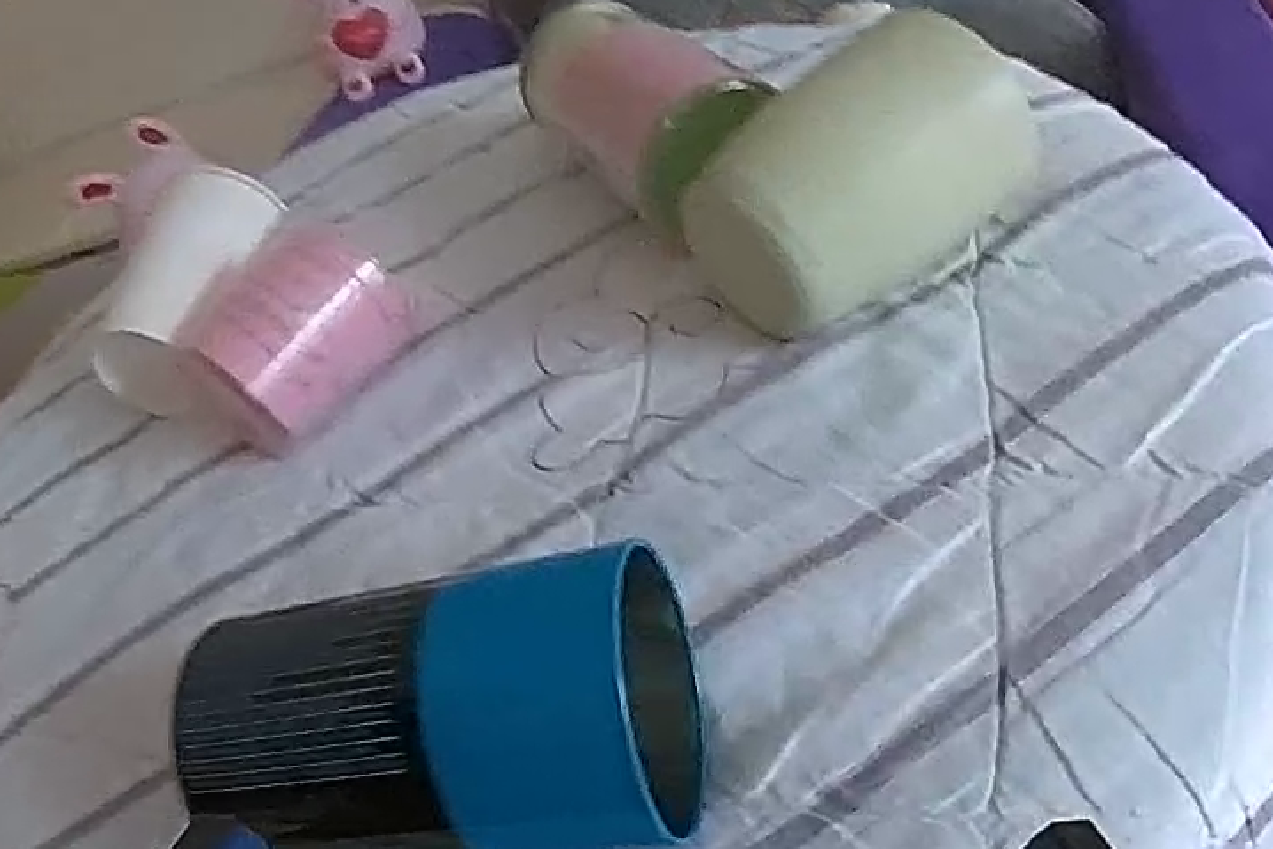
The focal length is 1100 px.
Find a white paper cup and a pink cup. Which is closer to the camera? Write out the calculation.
White paper cup: at (210, 224), depth ≈ 40.9 cm
Pink cup: at (307, 319), depth ≈ 35.7 cm
Comparison: 35.7 < 40.9
Closer: pink cup
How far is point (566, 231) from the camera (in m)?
0.427
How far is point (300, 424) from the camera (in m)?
0.366
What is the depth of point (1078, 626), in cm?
24.2
